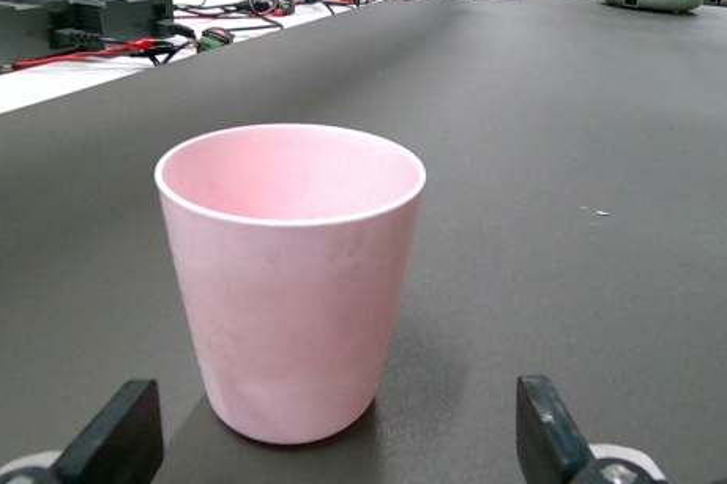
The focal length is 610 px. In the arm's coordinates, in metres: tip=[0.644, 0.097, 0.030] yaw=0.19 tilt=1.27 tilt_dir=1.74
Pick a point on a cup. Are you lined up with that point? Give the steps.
Cup: pixel (289, 278)
Going straight down, the gripper lands at: (342, 419)
Error right in the image ~ -0.014 m
Error up in the image ~ 0.003 m
Image right, in the arm's axes = (cos(yaw), sin(yaw)) = (cos(0.19), sin(0.19)) = (0.982, 0.189)
Image up, in the arm's axes = (-sin(yaw), cos(yaw)) = (-0.189, 0.982)
Move = error right * image right + error up * image up = -0.014 * (0.982, 0.189) + 0.003 * (-0.189, 0.982) = (-0.014, 0.000) m
New position = tip + move = (0.644, 0.097) + (-0.014, 0.000) = (0.630, 0.097) m
Distance to move = sqrt((-0.014)**2 + 0.000**2) = 0.014 m
Lined up (within 0.02 m)? 0.014 < 0.02, so yes
